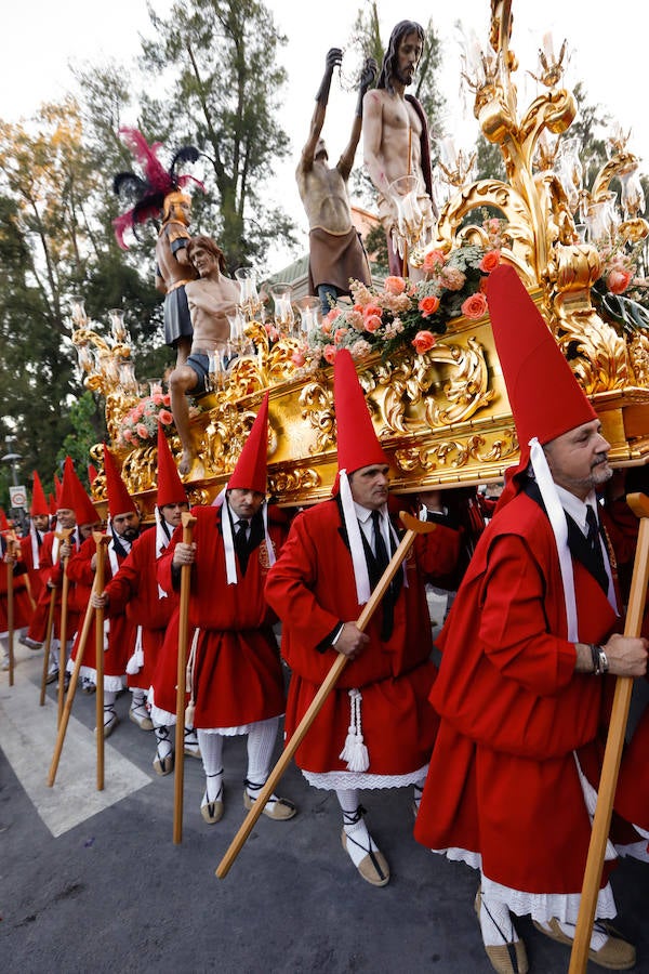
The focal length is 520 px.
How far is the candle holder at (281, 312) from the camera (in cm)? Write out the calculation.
Opposite edges: (281, 283), (287, 335)
Actual span ≈ 37.5 cm
Apparent span = √((287 - 281)² + (335 - 283)²) = 52 px
Distance = focal length × actual span / apparent span = 520 × 37.5 / 52 = 375.0 cm
